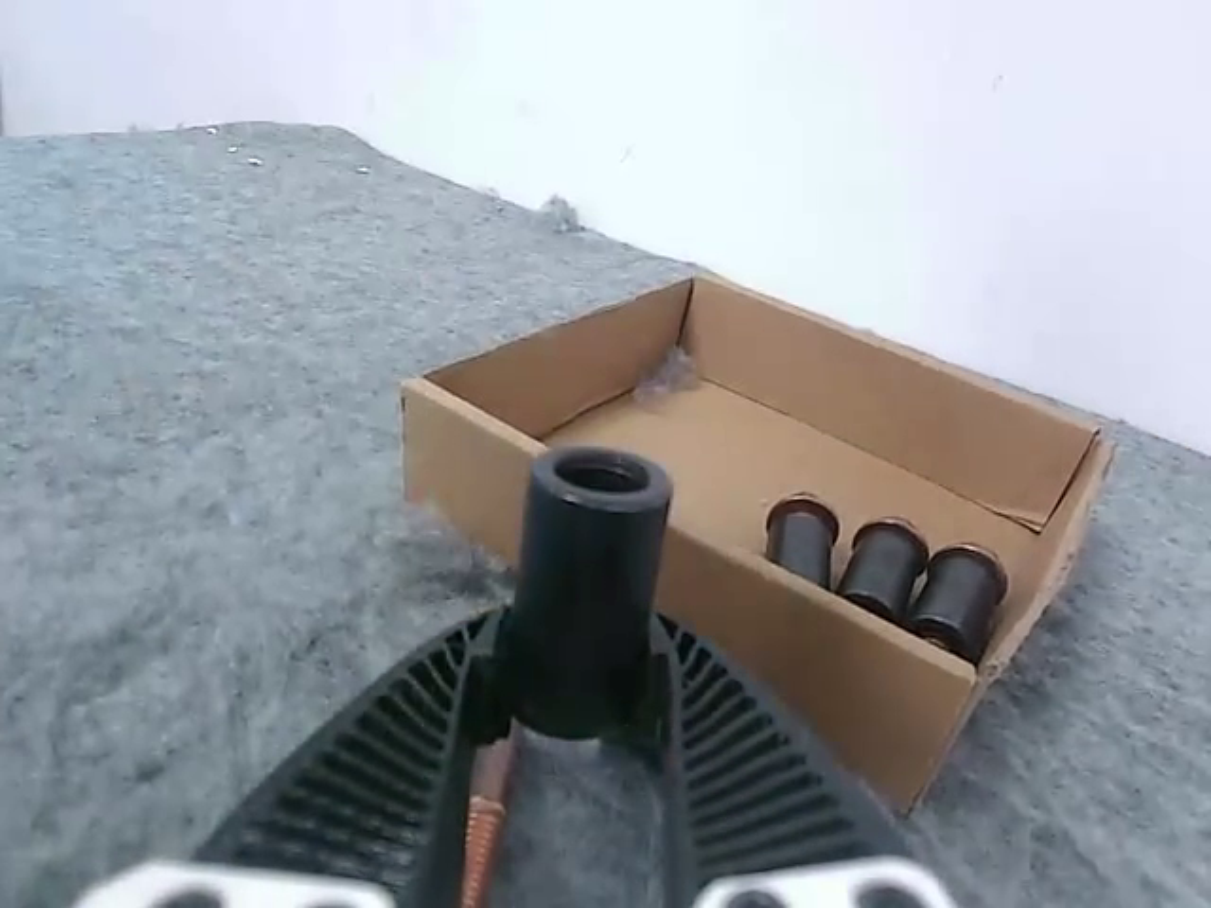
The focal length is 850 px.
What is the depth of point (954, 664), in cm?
15.7
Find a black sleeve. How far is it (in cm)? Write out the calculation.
Pixel: (589, 577)
Edges: (560, 737), (603, 449)
Span in the image = √((603 - 560)² + (737 - 449)²) = 291 px
Real span ≈ 3.7 cm
Depth = focal length · real span / span in the image = 850 · 3.7 / 291 = 10.8 cm
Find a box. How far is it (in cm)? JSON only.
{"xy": [797, 644], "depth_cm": 17.3}
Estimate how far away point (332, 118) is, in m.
0.632
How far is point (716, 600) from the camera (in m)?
0.181
